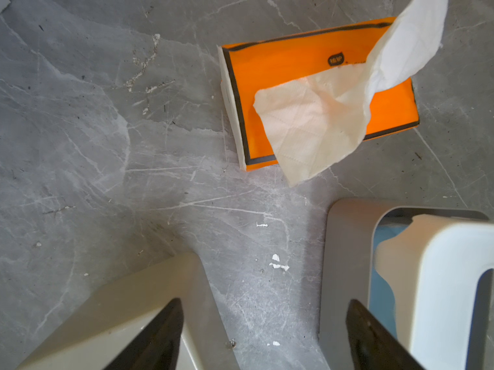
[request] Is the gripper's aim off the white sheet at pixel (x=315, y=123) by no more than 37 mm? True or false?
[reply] false
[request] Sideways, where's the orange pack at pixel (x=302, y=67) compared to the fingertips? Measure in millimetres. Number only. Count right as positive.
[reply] +29
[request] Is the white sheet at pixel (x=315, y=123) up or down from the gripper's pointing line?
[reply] up
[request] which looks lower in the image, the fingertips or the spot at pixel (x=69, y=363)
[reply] the spot at pixel (x=69, y=363)
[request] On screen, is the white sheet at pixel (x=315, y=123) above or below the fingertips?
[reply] above
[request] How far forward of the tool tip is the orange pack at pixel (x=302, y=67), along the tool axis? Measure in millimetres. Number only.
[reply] 111
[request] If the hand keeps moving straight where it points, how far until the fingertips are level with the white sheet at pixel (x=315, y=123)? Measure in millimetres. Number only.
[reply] 78
